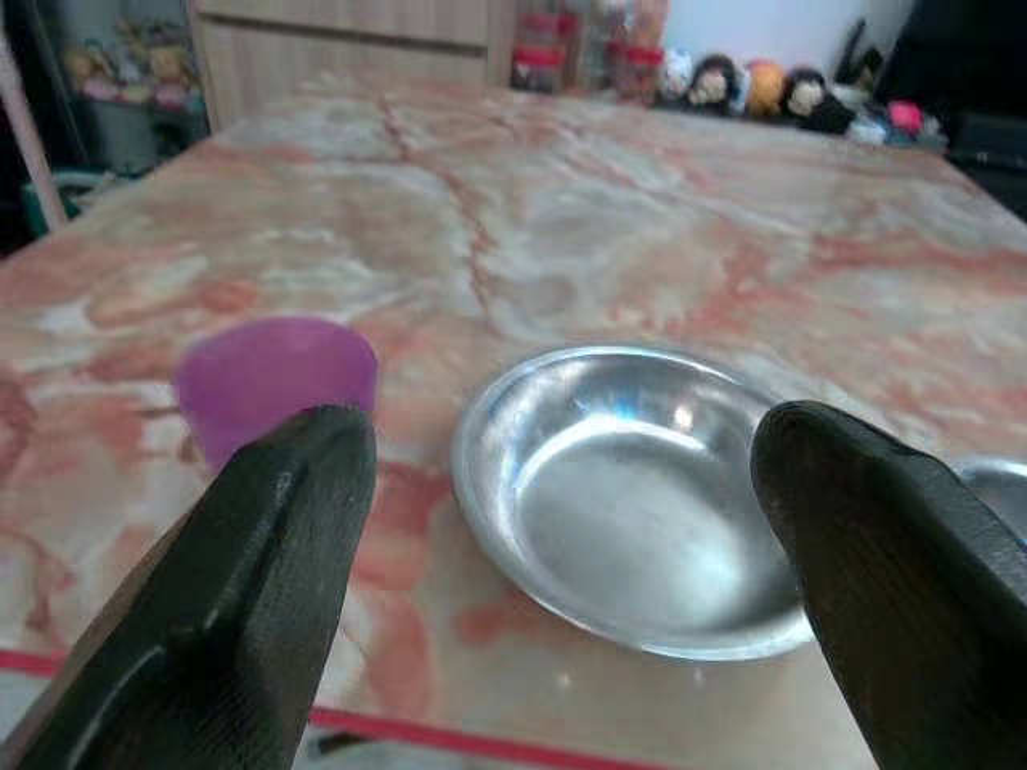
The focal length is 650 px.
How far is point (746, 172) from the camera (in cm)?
73.1
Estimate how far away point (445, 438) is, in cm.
33.5
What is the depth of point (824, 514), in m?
0.083
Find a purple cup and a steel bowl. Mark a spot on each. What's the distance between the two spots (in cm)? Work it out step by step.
Purple cup: at (294, 361), depth: about 25.4 cm
Steel bowl: at (600, 457), depth: about 32.5 cm
Difference across the image: about 13.7 cm
Depth difference = 32.5 - 25.4 = 7.1 cm
Straight-line distance = sqrt(difference across the image^2 + depth difference^2) = sqrt(13.7^2 + 7.1^2) = 15.4 cm
